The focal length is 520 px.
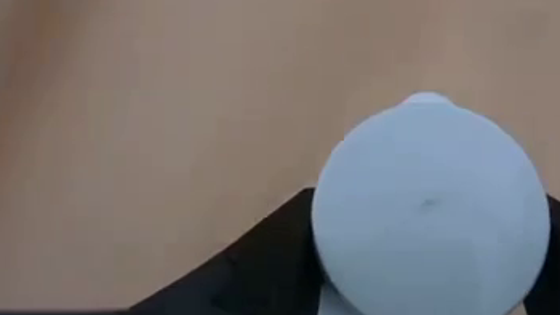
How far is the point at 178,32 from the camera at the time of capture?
230 millimetres

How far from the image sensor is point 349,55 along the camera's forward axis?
21.7cm

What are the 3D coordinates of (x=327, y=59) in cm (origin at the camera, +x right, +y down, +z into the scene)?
(2.0, -4.1, 21.8)

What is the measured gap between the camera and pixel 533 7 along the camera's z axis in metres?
0.211

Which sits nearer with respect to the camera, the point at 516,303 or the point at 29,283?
the point at 516,303

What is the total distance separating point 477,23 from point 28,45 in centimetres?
19.3

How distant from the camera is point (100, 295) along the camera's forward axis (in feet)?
0.688

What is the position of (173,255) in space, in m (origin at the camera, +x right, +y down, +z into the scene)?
(-0.039, 0.037, 0.209)

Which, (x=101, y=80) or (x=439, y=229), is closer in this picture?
(x=439, y=229)

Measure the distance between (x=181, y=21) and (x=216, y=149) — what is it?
60 mm

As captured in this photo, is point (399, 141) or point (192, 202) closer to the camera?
point (399, 141)

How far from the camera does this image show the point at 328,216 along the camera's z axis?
83 millimetres

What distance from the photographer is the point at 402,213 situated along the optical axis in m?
0.080

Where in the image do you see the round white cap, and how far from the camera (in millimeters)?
(333,240), 82 millimeters

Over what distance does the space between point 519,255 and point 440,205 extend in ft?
0.047

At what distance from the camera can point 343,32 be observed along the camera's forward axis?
0.220 m

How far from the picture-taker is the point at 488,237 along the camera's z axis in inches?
3.03

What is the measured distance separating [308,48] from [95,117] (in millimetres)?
91
